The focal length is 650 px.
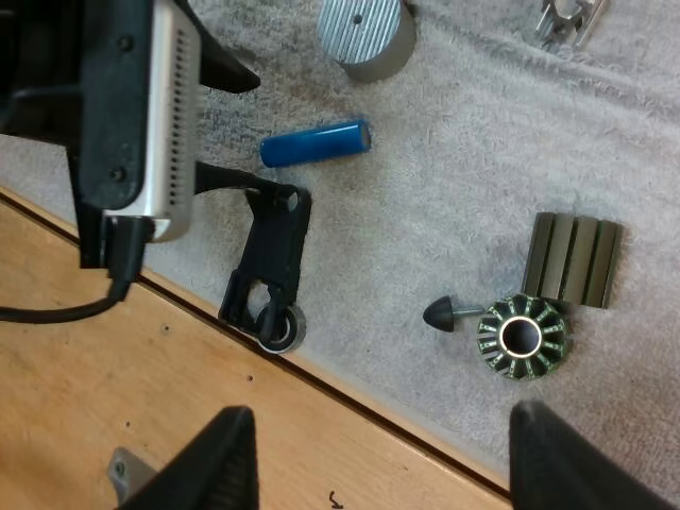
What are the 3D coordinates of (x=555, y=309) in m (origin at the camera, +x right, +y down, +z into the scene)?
(0.095, 0.020, 0.297)

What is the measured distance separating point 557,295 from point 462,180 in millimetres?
88

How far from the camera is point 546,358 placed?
11.58 inches

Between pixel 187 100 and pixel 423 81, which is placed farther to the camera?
pixel 423 81

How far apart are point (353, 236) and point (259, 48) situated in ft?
0.45

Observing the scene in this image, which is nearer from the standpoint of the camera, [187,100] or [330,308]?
[187,100]

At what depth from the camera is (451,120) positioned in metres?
0.36

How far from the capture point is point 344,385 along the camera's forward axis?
1.227 feet

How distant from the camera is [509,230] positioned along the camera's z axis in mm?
342

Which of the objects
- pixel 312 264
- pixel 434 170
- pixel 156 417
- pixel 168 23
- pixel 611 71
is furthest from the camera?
pixel 156 417

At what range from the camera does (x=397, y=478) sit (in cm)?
35.6

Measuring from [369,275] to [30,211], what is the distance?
272mm

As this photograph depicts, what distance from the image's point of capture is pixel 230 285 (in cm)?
38.3

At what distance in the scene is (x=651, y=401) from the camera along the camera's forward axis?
0.31m

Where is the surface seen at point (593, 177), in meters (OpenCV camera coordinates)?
(0.123, -0.044, 0.328)

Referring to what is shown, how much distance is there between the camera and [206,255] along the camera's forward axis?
1.356 feet

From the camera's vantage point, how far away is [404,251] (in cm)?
36.3

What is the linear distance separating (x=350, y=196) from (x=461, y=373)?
119 mm

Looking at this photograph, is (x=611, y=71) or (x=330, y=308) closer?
(x=611, y=71)

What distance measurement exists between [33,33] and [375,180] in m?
0.20

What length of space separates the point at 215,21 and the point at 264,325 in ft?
0.66

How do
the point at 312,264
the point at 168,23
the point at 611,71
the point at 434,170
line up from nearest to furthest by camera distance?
1. the point at 168,23
2. the point at 611,71
3. the point at 434,170
4. the point at 312,264

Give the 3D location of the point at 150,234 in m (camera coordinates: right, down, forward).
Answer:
(-0.066, -0.011, 0.216)
